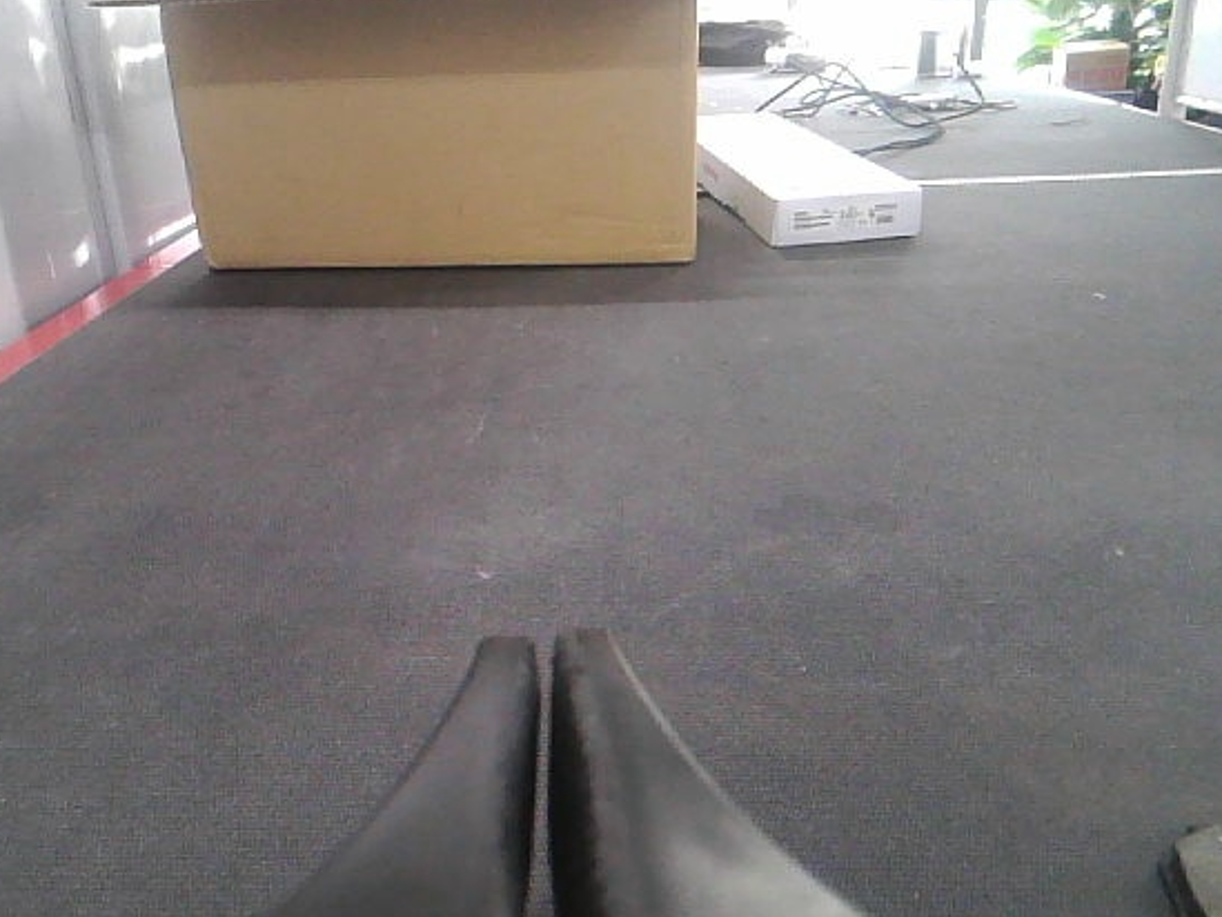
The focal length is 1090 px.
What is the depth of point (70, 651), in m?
0.46
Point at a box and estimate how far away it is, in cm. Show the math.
Position in the image: (470, 119)
Endpoints: (182, 125), (693, 113)
Size in pixels = sqrt((693 - 182)^2 + (125 - 113)^2) = 511 px
Actual size: about 44.5 cm
Depth = focal length * actual size / size in pixels = 1090 * 44.5 / 511 = 94.9 cm
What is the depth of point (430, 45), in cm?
91.8
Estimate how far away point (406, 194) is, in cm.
97.6
